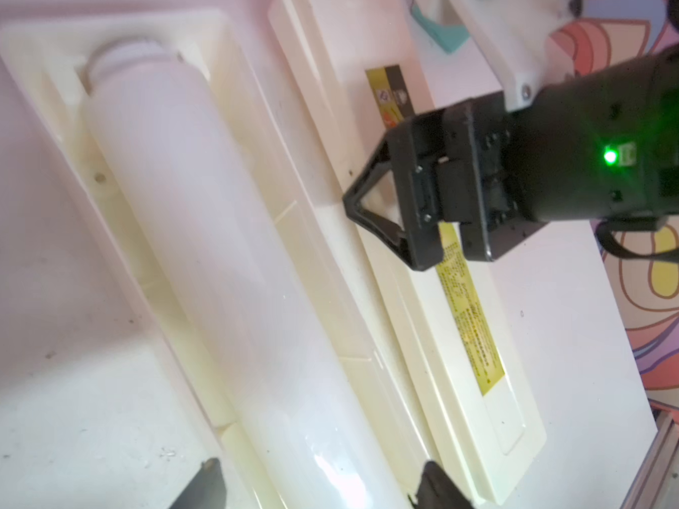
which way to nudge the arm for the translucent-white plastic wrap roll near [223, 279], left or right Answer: left
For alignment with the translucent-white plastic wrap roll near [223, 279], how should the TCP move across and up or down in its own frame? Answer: 4.0 centimeters left; 2.5 centimeters up
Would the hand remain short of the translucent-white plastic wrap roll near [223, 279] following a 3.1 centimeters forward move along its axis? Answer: yes
